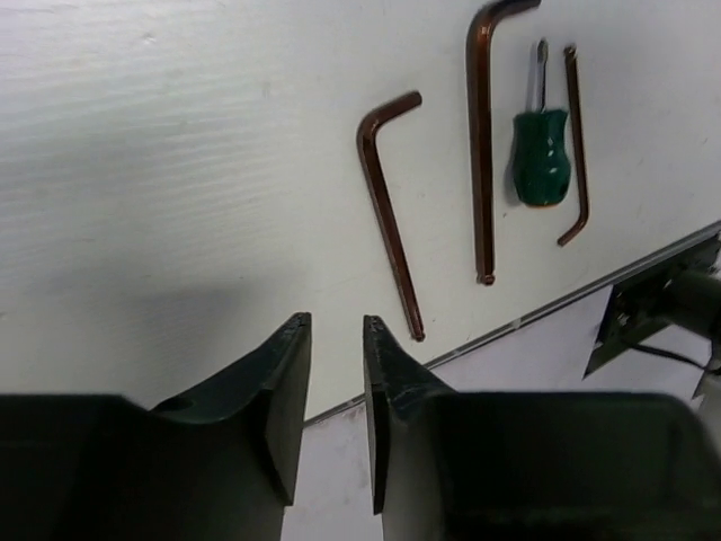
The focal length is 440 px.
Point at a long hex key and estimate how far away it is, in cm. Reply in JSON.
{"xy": [403, 104], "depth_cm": 22.6}
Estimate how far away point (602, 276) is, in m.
0.414
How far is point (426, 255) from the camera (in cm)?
28.4
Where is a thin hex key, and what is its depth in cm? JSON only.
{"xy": [571, 55], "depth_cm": 27.4}
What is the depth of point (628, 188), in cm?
37.4
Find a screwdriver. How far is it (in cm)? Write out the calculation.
Position in the image: (542, 166)
Edge pixels: (541, 40), (541, 206)
Size in pixels = 206 - 40 = 166 px
True size ≈ 9.7 cm
Distance = focal length × true size / size in pixels = 440 × 9.7 / 166 = 25.7 cm
